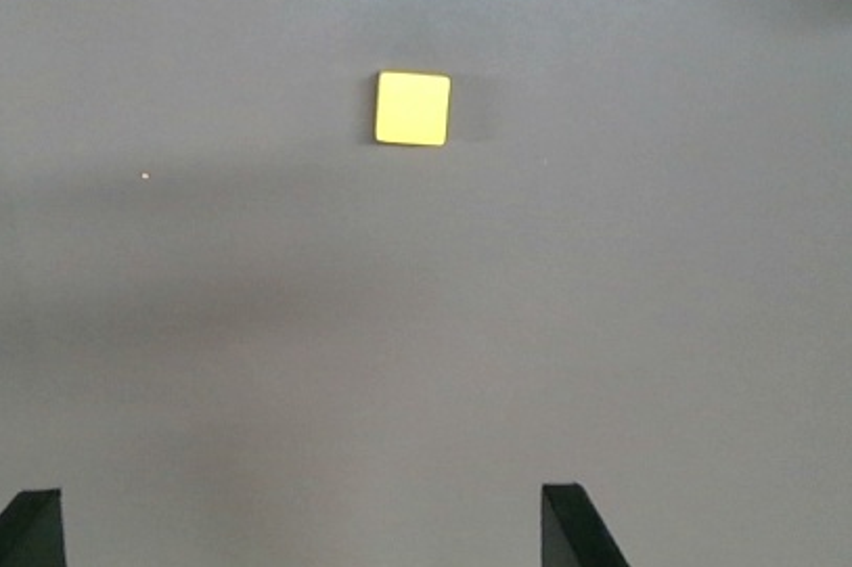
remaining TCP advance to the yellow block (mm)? 422
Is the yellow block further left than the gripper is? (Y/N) N
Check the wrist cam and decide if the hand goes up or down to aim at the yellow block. up
